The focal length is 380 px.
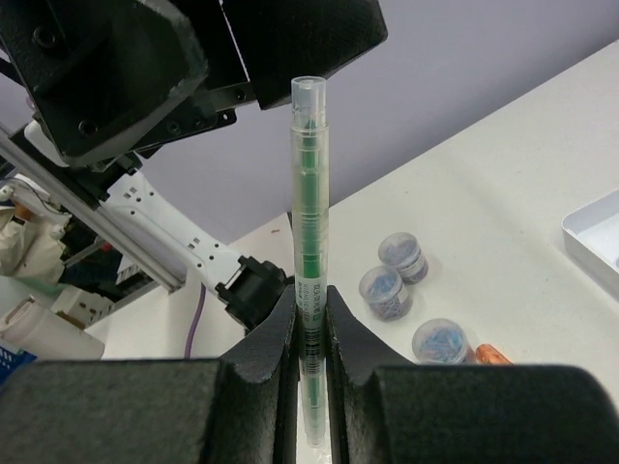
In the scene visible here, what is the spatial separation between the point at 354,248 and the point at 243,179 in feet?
0.884

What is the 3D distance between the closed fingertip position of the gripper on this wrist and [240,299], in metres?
0.369

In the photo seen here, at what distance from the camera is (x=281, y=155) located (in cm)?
73.9

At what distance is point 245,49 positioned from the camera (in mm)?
162

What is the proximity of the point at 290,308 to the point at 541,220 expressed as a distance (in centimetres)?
50.5

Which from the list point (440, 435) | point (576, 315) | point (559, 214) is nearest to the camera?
point (440, 435)

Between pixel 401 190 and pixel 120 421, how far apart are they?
0.695 m

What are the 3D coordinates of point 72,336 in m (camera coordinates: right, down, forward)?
(-0.497, 0.201, 0.764)

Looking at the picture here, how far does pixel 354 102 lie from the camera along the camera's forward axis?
0.701m

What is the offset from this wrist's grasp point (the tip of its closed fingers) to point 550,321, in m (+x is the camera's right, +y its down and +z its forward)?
(0.262, 0.075, 0.271)

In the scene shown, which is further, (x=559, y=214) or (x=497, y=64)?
(x=497, y=64)

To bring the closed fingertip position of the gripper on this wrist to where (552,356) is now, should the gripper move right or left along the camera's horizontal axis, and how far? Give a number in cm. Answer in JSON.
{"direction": "right", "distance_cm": 25.0}

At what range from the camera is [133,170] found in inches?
19.22

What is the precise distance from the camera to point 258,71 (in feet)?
0.530

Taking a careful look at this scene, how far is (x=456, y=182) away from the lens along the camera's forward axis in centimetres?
63.8

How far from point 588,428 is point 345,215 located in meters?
0.702

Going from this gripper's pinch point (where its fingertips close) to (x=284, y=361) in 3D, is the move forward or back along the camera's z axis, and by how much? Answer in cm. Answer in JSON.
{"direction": "back", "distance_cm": 7.2}

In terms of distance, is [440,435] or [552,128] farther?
[552,128]

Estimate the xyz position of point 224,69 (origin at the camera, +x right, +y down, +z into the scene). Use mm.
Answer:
(-41, -75, 169)

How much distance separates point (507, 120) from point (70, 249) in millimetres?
1472

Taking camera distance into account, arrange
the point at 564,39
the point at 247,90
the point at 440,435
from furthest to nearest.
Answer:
the point at 564,39, the point at 247,90, the point at 440,435

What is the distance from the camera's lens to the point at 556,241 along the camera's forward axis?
48.0 centimetres

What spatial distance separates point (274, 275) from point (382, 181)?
33.4cm

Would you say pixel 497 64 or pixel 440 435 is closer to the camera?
pixel 440 435

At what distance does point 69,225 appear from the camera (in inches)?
53.15

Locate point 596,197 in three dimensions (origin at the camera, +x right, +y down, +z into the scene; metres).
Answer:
(0.365, -0.053, 0.492)

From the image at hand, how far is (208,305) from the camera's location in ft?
2.425
